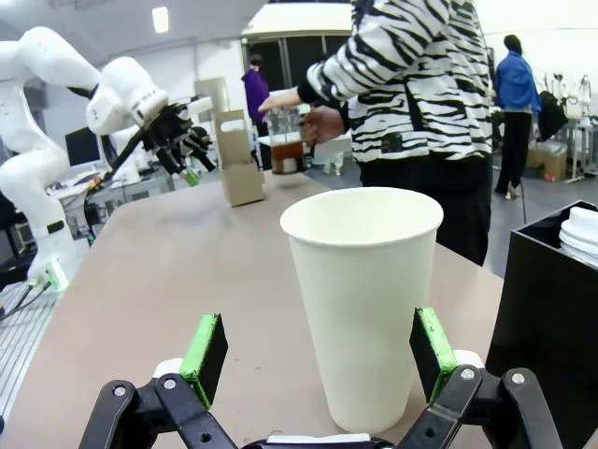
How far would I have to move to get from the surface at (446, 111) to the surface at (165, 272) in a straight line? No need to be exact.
599 mm
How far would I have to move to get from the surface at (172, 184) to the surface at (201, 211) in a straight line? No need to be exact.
1687 mm
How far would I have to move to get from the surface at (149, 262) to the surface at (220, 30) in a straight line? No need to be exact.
6084 mm
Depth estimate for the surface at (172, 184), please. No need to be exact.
2323 mm
